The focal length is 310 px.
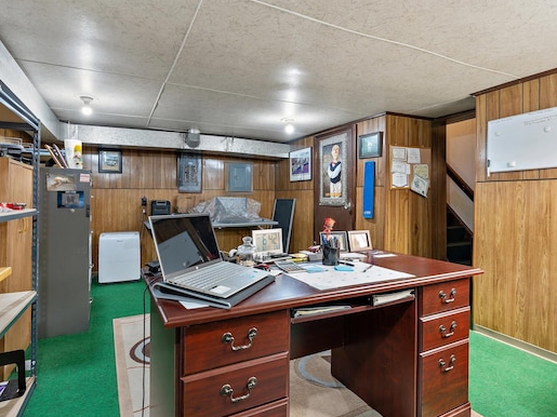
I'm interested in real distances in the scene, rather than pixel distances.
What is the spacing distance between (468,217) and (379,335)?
374 cm

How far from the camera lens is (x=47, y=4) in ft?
5.25

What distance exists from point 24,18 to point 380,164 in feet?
11.2

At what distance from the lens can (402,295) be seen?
62.9 inches

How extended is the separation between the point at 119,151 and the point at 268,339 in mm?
4660

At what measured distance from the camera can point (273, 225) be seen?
5.53 m

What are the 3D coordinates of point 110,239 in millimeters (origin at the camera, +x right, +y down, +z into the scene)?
(-2422, 442, 4472)

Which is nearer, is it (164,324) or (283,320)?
(164,324)

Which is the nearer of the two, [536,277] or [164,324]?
[164,324]

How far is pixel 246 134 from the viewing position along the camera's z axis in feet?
16.6

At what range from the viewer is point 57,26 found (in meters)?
1.81

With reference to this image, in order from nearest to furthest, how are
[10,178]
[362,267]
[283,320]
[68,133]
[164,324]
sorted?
[164,324] < [283,320] < [362,267] < [10,178] < [68,133]

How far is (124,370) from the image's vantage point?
2.31 m

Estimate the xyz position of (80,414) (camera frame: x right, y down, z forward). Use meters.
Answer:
(-1.15, 1.20, 1.82)

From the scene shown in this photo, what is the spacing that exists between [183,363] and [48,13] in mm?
1962

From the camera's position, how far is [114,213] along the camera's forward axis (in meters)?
4.96

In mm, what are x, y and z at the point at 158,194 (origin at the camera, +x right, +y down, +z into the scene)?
(-2029, -231, 5231)

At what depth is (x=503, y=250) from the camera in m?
2.88

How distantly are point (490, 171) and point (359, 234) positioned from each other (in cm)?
158

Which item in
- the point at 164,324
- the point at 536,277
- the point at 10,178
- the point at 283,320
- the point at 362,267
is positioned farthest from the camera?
the point at 536,277

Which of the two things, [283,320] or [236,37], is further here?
[236,37]

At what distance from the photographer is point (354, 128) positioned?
4204 millimetres

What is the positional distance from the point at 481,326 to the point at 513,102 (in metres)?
2.08
